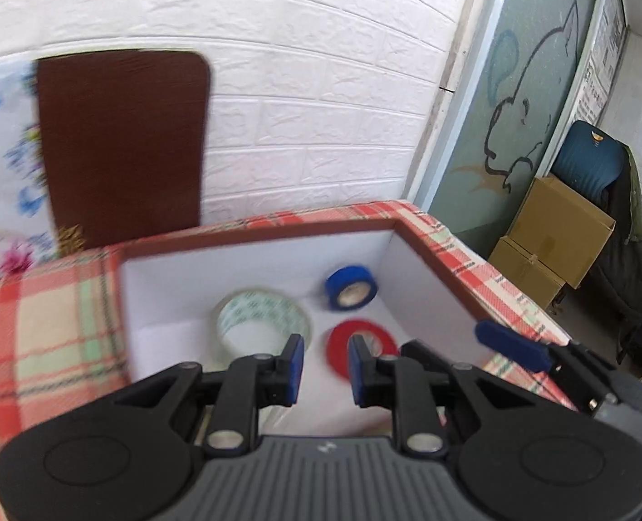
(1) The point at x=496, y=253 and the point at x=144, y=262: which of them is farther from the lens?
Solution: The point at x=496, y=253
(2) How far is the point at x=441, y=187 from me, looking through this camera?
Solution: 0.814 m
(3) By what amount is the point at x=368, y=158 deeper than the point at x=280, y=250?
Solution: 0.309 m
(4) depth of the point at x=234, y=220
Solution: 0.472 m
(5) Along the viewing direction, how far away is the point at x=42, y=183?
Solution: 0.275 m
(6) Give the 3D distance separating the point at x=441, y=187 and the point at x=42, y=183.
Solution: 0.826 m
(7) Compute the norm of the vector from the point at x=368, y=158 to the point at x=496, y=253.
Solution: 0.839 m
